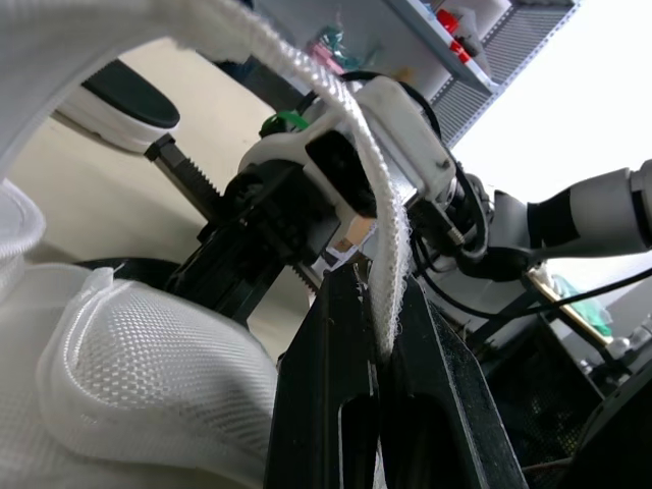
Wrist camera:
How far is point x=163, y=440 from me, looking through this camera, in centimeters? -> Approximately 7.3 centimeters
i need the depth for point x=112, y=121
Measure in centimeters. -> Approximately 26.7 centimeters
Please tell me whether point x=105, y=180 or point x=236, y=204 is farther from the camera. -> Point x=105, y=180
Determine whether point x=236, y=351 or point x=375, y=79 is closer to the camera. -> Point x=236, y=351
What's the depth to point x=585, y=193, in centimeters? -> Approximately 30.5 centimeters
